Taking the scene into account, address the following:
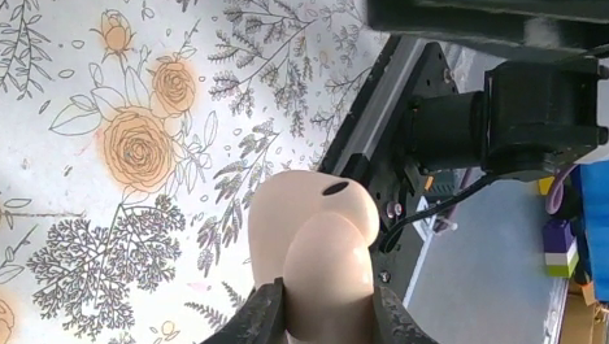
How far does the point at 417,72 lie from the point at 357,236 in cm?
39.0

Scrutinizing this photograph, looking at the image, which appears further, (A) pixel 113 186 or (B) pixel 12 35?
(A) pixel 113 186

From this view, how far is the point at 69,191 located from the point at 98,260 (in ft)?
0.110

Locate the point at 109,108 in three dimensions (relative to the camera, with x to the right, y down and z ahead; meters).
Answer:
(-0.091, -0.029, 0.270)

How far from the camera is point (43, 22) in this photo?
0.250 meters

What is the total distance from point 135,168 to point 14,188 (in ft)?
0.191

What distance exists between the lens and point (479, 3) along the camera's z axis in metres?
0.128

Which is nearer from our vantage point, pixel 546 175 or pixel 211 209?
pixel 211 209

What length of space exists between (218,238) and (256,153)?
0.196 ft

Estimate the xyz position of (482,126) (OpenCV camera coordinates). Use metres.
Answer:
(0.138, -0.035, 0.432)

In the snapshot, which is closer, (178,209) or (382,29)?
(382,29)

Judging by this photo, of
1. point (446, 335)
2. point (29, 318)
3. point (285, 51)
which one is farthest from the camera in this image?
point (446, 335)

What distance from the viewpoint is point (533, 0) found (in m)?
0.130

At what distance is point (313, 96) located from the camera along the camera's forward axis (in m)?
0.395

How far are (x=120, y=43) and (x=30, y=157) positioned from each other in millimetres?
73

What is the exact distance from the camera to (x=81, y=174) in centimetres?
25.5

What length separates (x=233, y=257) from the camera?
1.057ft

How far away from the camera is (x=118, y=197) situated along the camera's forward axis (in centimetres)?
26.9

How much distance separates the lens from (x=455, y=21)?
0.148 metres

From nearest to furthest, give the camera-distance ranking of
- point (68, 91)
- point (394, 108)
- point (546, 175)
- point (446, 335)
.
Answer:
1. point (68, 91)
2. point (546, 175)
3. point (394, 108)
4. point (446, 335)

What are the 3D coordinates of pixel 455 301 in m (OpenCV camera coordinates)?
(0.152, 0.131, 0.548)

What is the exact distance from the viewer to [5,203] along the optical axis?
0.751 feet

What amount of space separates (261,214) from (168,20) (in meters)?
0.178
